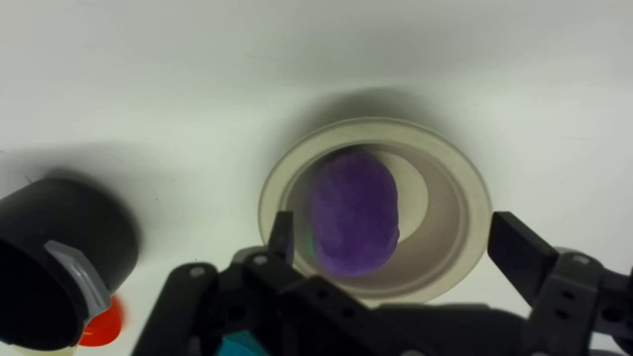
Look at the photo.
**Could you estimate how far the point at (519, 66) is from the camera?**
8.8in

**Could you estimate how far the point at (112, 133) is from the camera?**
10.7in

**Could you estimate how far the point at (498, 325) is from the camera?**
3.5in

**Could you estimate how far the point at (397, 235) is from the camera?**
9.2in

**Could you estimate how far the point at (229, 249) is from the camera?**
12.3in

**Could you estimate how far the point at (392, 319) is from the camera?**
3.5in

